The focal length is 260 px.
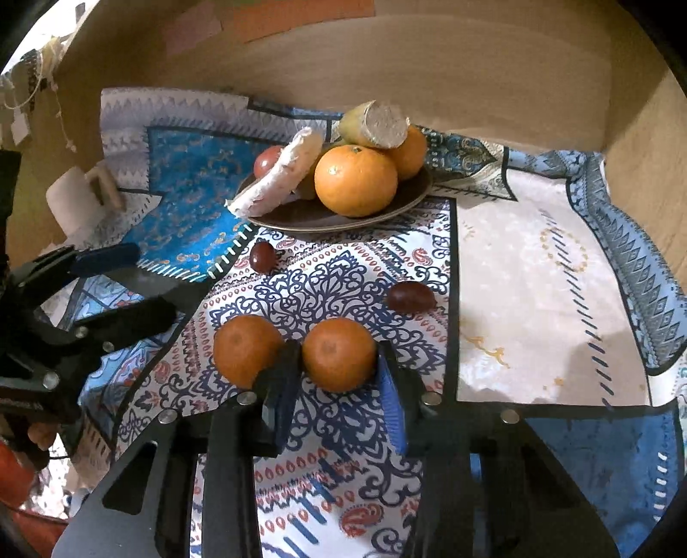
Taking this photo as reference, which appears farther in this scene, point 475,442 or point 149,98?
point 149,98

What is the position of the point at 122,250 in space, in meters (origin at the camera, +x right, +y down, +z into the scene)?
(-0.154, -0.025, 0.145)

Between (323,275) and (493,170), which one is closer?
(323,275)

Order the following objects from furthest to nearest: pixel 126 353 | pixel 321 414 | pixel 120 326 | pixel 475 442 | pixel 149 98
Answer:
pixel 149 98
pixel 126 353
pixel 321 414
pixel 120 326
pixel 475 442

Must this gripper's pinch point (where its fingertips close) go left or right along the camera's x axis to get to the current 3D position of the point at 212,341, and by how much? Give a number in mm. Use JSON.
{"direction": "left", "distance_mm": 80}

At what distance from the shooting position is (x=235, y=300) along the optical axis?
17.4 centimetres

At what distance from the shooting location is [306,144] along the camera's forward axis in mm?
197

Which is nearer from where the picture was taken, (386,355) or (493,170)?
(386,355)

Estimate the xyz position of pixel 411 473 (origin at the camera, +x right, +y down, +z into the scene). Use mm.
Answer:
(30, 76, 84)

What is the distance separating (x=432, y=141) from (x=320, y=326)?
0.936 feet

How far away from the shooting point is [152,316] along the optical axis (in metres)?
0.098

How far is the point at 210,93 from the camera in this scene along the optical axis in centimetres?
25.6

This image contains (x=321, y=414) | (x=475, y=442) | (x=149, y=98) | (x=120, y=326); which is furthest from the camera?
(x=149, y=98)

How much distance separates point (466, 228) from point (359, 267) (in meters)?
0.100

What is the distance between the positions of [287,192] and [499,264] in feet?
0.561

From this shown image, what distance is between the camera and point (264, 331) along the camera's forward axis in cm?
12.1

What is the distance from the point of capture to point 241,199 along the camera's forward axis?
0.199 meters

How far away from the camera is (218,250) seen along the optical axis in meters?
0.223

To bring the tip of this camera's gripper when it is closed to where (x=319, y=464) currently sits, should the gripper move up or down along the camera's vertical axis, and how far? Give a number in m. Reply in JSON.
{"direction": "down", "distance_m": 0.041}

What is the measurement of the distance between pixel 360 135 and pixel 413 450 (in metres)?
0.181

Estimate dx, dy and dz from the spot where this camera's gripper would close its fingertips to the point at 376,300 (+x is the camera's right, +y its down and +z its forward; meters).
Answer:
(0.024, -0.027, 0.032)

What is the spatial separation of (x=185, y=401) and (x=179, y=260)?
14.9 centimetres

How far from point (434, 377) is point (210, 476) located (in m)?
0.105

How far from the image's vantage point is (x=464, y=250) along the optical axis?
7.24 inches

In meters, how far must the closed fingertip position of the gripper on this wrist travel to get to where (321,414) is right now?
0.030

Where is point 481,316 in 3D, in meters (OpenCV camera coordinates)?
(0.087, 0.019, 0.142)

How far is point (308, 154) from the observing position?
0.645ft
